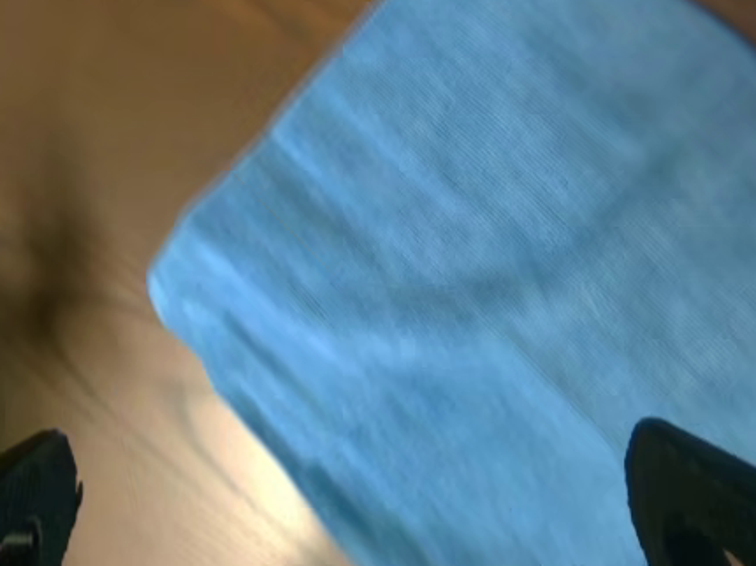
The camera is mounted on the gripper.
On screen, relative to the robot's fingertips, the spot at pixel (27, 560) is lower.
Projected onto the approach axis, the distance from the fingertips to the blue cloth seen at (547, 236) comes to 18.6 cm.
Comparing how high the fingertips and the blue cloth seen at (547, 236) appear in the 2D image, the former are lower.
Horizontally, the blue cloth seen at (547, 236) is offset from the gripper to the right.
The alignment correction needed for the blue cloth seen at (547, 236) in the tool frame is 10.1 cm to the right and 3.4 cm down.
